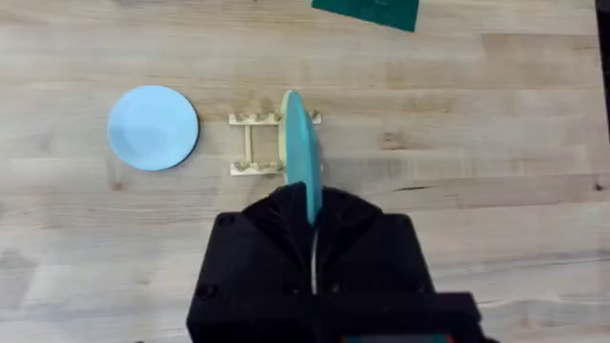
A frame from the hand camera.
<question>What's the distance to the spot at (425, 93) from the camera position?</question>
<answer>Approximately 52.8 cm</answer>
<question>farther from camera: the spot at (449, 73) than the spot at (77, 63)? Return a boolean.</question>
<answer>True</answer>
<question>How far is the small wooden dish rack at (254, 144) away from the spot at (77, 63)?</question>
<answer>Approximately 25.8 cm</answer>
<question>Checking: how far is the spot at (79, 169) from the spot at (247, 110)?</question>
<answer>Approximately 23.1 cm</answer>
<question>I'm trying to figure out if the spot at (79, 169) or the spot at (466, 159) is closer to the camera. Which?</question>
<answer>The spot at (79, 169)</answer>
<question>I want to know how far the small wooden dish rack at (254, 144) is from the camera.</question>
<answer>Approximately 48.5 cm</answer>
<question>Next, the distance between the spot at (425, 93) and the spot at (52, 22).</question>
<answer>Approximately 52.9 cm</answer>
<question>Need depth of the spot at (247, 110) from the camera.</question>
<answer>Approximately 49.0 cm</answer>
